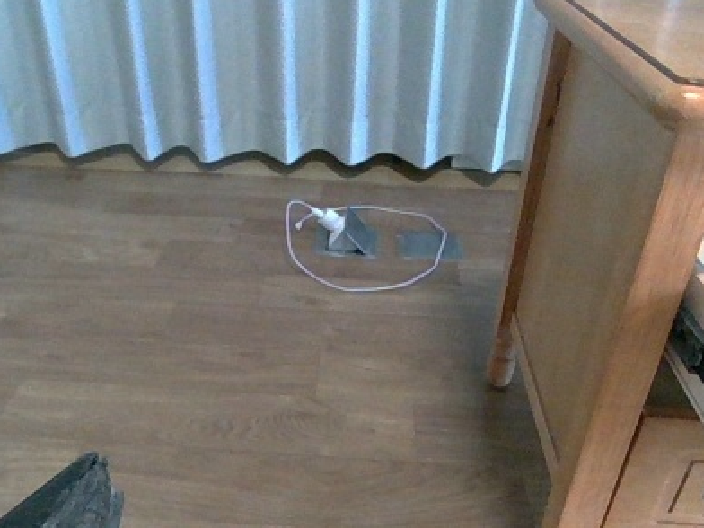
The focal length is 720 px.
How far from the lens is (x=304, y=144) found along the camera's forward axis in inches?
66.41

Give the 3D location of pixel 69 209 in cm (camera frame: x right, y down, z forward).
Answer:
(-58.3, -11.2, 147.7)

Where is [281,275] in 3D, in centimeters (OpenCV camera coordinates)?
(-12.6, 2.2, 126.7)

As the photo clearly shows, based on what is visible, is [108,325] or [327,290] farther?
[327,290]

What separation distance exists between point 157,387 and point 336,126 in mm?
867

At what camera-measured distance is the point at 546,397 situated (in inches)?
28.37

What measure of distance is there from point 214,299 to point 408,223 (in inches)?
18.79

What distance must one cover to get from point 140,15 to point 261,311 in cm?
74.4

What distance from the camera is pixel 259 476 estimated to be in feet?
2.723

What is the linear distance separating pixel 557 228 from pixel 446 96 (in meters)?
0.977

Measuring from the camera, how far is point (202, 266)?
1.285 metres

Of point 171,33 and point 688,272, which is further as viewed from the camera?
point 171,33

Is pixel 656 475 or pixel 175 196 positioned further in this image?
pixel 175 196

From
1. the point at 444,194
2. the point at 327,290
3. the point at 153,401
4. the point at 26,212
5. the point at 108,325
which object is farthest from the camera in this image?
the point at 444,194

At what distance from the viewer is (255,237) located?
4.570ft

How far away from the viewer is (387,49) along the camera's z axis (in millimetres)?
1582

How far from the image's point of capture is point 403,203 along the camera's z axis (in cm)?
158.0

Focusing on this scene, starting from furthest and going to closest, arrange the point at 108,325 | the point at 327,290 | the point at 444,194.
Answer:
the point at 444,194, the point at 327,290, the point at 108,325

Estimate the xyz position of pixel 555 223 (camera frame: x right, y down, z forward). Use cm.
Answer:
(20.5, -4.0, 73.6)

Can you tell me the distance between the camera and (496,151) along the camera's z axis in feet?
5.456

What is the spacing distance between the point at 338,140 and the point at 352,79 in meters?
0.152

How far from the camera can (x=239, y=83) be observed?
1.618 metres

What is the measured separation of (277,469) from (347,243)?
61.2 centimetres
